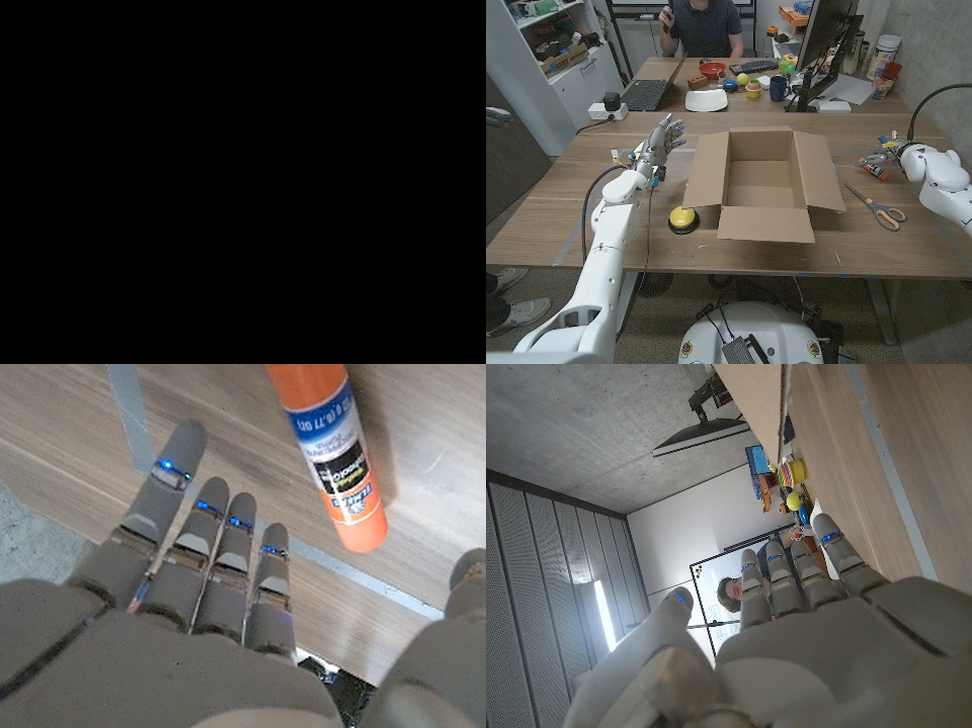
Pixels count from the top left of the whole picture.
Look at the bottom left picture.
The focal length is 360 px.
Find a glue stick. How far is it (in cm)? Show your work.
Pixel: (327, 432)
Endpoints: (299, 448), (362, 429)
Apparent span = √((362 - 299)² + (448 - 429)²) = 66 px
True span ≈ 2.5 cm
Depth = focal length · true span / apparent span = 360 · 2.5 / 66 = 13.6 cm
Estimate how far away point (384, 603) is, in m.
0.287
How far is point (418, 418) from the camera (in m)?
0.145
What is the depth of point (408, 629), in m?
0.307
